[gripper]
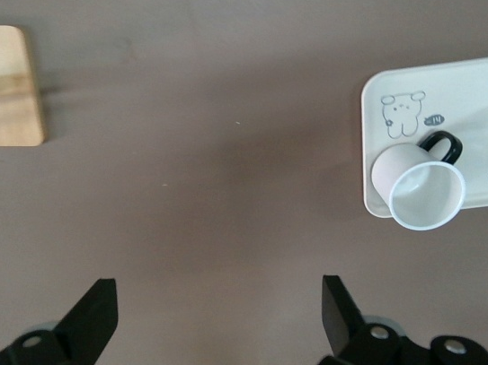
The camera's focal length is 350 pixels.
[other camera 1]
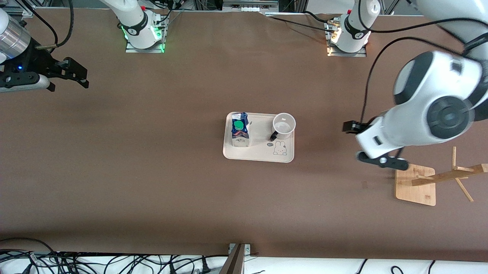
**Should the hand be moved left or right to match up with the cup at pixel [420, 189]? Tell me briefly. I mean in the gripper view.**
Right, no doubt.

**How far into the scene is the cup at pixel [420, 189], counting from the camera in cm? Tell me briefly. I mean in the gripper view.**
51 centimetres.

